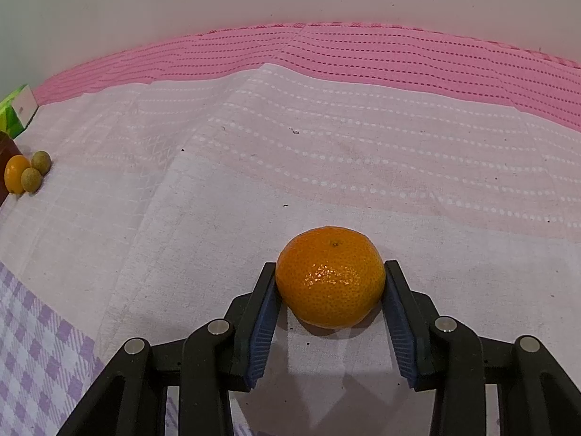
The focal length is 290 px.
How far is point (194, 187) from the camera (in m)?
0.136
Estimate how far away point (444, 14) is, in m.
0.289
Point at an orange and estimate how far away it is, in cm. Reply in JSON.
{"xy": [328, 271], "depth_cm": 9.5}
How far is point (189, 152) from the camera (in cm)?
14.4
